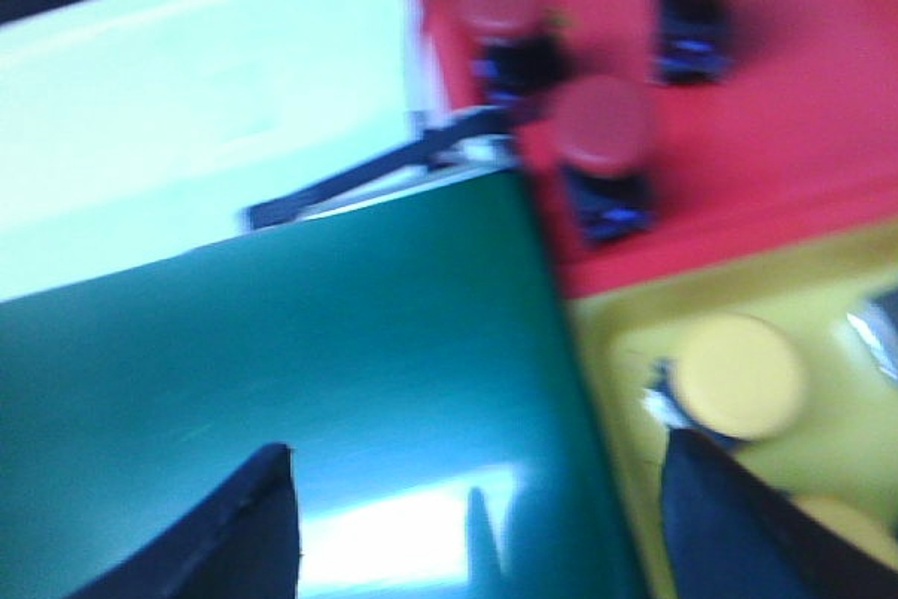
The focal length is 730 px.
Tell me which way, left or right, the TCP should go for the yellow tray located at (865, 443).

Right

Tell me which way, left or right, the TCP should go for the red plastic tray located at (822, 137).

Right

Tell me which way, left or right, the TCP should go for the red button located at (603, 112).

Right

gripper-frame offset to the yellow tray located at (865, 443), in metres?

0.150 meters to the right, 0.086 meters down, 0.153 meters forward

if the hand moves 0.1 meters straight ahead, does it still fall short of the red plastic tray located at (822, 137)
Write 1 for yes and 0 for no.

1

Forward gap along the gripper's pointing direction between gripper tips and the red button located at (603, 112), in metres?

0.163 meters

